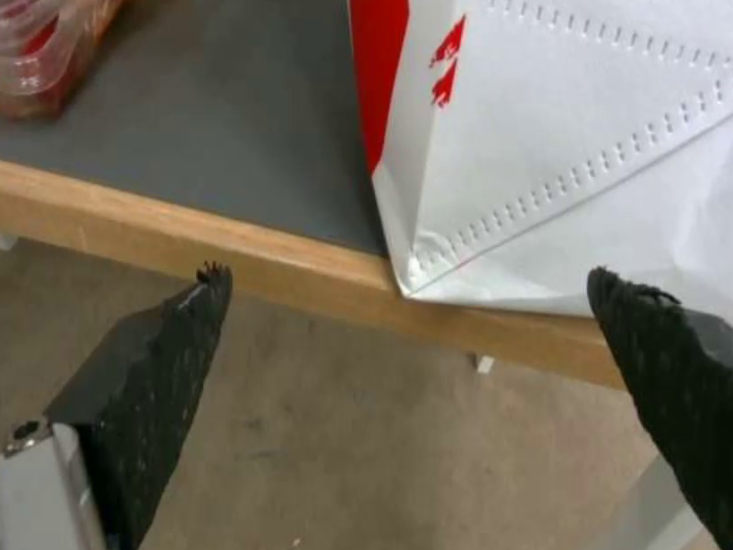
pixel (x=583, y=461) rearward offset from the bag near (x=617, y=139) (cm): 89
camera proximity pixel (x=645, y=23) vs pixel (x=82, y=427): pixel (x=82, y=427)
far object pixel (x=182, y=232) vs pixel (x=344, y=416): pixel (x=344, y=416)
pixel (x=609, y=212) → the bag near (x=617, y=139) length (cm): 2
pixel (x=609, y=212) camera distance (cm): 16
depth to pixel (x=526, y=233) (cm): 17
